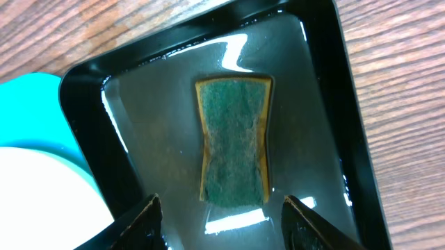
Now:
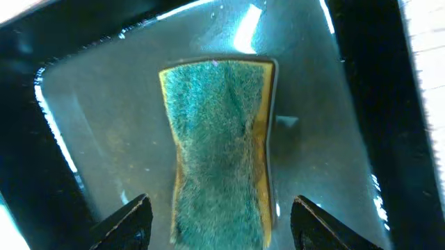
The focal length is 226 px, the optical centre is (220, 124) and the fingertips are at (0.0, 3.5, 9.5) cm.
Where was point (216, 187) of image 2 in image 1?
[233, 161]
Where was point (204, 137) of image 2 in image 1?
[226, 128]
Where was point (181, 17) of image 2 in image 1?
[207, 46]
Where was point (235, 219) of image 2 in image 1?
[245, 184]
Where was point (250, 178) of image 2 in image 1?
[255, 156]
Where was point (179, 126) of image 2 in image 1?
[209, 121]
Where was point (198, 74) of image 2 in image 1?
[223, 87]
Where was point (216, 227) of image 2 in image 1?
[232, 188]
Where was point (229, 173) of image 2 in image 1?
[242, 152]
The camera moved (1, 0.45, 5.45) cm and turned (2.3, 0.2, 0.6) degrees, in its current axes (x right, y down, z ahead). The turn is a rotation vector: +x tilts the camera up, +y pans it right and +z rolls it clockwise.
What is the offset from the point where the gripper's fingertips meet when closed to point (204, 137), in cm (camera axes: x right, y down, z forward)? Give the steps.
In image 1: (226, 128)
Lens distortion: small
Corrected for the turn = (226, 128) rotated by (-2.3, -0.2, -0.6) degrees = (225, 137)
Shift in x = 225 − 204 = 21 px
Pixels from centre = 225 − 220 = 5 px
Depth = (focal length × move right − pixels from centre × move ahead) / shift = (226 × 1 − 5 × 5.45) / 21 = (226 − 27.25) / 21 = 198.75 / 21 = 9.5 cm
Right of the camera = (x − centre x) × depth / focal length = (204 − 220) × 9.5 / 226 = -0.7 cm
Down from the camera = (y − centre y) × depth / focal length = (137 − 124) × 9.5 / 226 = 0.5 cm
Offset = (right, down, depth) − fingertips = (-0.7, 0.5, 9.5) − (0.0, 3.5, 9.5) = (-0.7, -3.0, 0.0) cm
Between the fingers? no
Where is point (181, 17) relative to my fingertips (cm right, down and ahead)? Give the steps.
In image 1: (207, 46)
Lens distortion: small
Corrected for the turn = (207, 46) rotated by (-2.3, -0.2, -0.6) degrees = (206, 56)
Shift in y = 56 − 17 = 39 px
Pixels from centre = 56 − 124 = -68 px
Depth = (focal length × move down − pixels from centre × move ahead) / shift = (226 × 0.45 − (-68) × 5.45) / 39 = (101.7 − (-370.6)) / 39 = 472.3 / 39 = 12.1 cm
Right of the camera = (x − centre x) × depth / focal length = (181 − 220) × 12.1 / 226 = -2.1 cm
Down from the camera = (y − centre y) × depth / focal length = (17 − 124) × 12.1 / 226 = -5.7 cm
Offset = (right, down, depth) − fingertips = (-2.1, -5.7, 12.1) − (0.0, 3.5, 9.5) = (-2.1, -9.2, 2.6) cm
Between the fingers? no
